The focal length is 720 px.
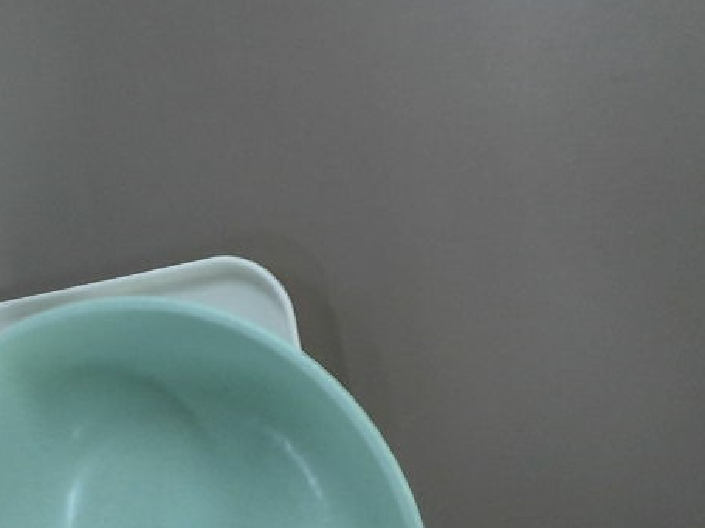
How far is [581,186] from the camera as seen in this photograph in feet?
1.059

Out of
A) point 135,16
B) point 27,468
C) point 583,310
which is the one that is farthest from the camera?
point 135,16

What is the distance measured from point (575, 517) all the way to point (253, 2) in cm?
28.7

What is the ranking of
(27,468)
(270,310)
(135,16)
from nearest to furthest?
(27,468), (270,310), (135,16)

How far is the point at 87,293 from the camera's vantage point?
362 millimetres

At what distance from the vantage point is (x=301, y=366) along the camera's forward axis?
24.1cm

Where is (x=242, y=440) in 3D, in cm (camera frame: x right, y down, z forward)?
(-3.5, 5.6, 23.3)

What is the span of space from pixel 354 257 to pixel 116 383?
5.48 inches

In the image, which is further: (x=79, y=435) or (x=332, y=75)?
(x=332, y=75)

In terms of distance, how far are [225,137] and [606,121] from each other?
0.599ft

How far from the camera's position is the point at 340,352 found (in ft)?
1.116

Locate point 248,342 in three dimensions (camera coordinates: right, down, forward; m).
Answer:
(-0.034, 0.026, 0.235)

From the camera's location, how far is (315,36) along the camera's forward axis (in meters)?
0.349

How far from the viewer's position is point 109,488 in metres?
0.228

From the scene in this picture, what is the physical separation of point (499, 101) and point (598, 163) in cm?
5.4

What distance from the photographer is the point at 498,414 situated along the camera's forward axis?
326 millimetres

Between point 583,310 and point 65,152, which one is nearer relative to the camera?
point 583,310

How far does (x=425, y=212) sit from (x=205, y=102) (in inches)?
4.91

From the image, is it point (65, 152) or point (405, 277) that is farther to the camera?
point (65, 152)

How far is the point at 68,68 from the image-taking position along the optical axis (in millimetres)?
373

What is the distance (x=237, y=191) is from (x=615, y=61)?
0.189m

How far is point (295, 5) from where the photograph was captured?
0.352 meters

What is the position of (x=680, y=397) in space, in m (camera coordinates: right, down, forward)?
(0.142, 0.058, 0.312)
